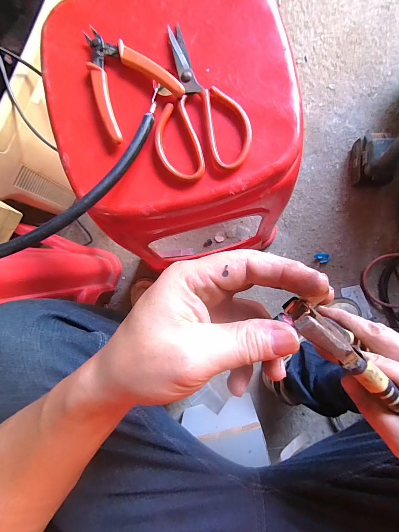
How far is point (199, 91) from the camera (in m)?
0.269
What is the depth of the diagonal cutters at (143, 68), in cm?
27.4
